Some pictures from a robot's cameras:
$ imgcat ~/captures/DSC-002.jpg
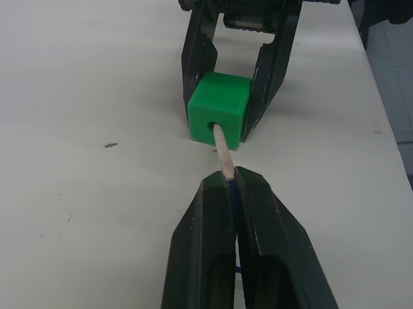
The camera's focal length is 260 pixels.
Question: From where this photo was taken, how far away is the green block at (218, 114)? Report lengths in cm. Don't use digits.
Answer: thirteen centimetres

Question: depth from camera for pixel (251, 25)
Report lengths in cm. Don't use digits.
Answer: sixteen centimetres

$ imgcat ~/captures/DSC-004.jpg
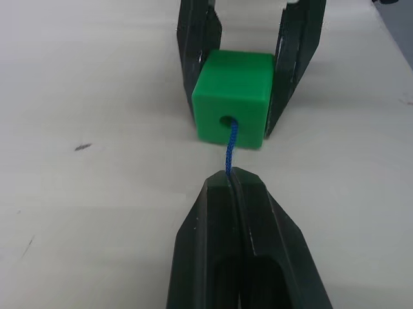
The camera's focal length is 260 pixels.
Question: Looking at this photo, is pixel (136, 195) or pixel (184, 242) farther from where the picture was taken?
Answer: pixel (136, 195)

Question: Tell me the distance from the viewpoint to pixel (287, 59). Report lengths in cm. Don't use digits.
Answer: eleven centimetres

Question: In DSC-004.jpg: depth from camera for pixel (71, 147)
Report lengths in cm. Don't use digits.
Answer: thirteen centimetres

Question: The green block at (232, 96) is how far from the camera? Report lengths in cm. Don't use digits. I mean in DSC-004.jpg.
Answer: ten centimetres

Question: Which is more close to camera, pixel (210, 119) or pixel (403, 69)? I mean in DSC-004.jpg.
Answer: pixel (210, 119)

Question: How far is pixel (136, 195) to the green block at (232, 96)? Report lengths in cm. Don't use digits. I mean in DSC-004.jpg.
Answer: six centimetres

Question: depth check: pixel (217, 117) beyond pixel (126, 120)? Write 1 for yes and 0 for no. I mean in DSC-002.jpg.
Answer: 0

